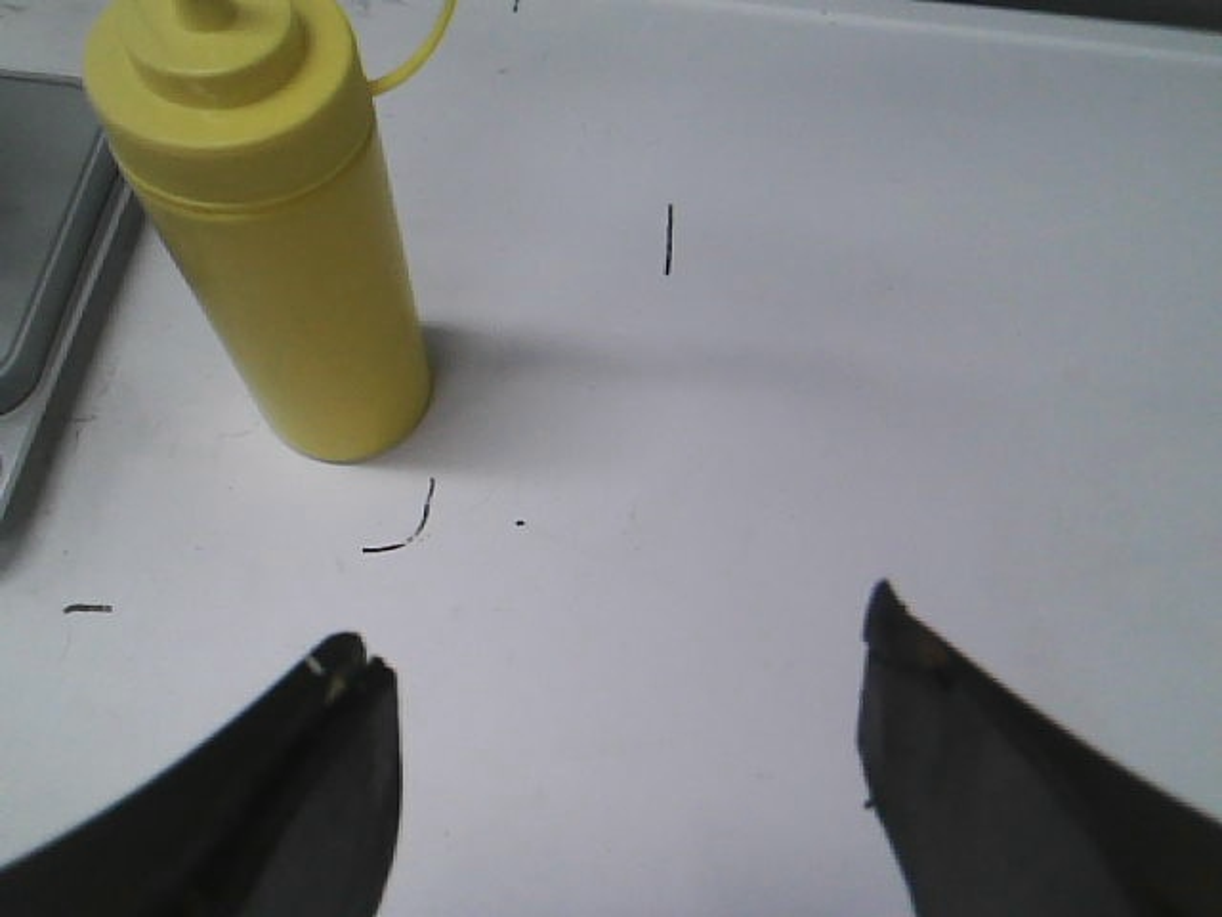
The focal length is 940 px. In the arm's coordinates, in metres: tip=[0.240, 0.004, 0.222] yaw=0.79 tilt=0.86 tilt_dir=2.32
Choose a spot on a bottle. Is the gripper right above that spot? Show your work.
Bottle: at (289, 268)
Going straight down, the gripper lands at: (603, 856)
Gap right in the picture: about -0.082 m
Gap up in the picture: about 0.130 m
Picture right, in the arm's axes = (cos(yaw), sin(yaw)) = (cos(0.79), sin(0.79)) = (0.704, 0.710)
Picture up, in the arm's axes = (-sin(yaw), cos(yaw)) = (-0.710, 0.704)
Move = gap right * picture right + gap up * picture up = -0.082 * (0.704, 0.710) + 0.130 * (-0.710, 0.704) = (-0.150, 0.033) m
New position = tip + move = (0.240, 0.004) + (-0.150, 0.033) = (0.090, 0.037) m
Distance to move = sqrt((-0.150)^2 + 0.033^2) = 0.154 m
Lined up (within 0.02 m)? 0.154 >= 0.02, so no
